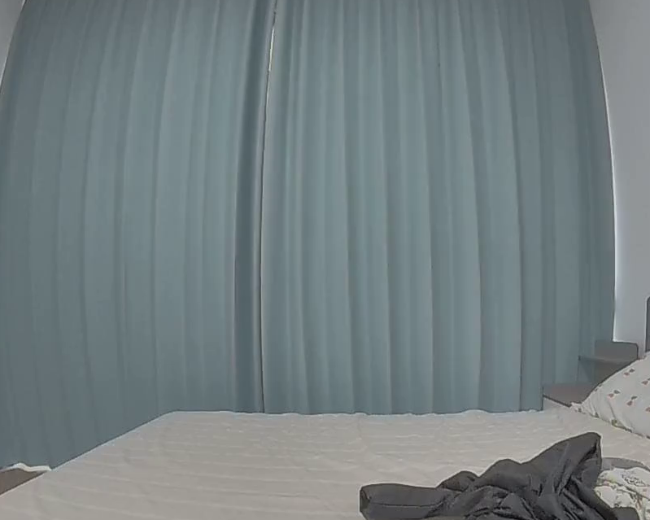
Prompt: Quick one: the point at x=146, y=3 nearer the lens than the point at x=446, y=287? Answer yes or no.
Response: no

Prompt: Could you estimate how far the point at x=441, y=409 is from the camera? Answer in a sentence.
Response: The camera is 1.69 m from the point at x=441, y=409.

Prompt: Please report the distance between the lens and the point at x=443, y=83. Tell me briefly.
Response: Roughly 1.93 m from the viewpoint.

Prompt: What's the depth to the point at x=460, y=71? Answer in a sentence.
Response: The depth is 1.93 m.

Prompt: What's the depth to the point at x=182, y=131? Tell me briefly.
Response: Estimated at 2.02 m.

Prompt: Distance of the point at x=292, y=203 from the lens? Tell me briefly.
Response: Approximately 1.91 m.

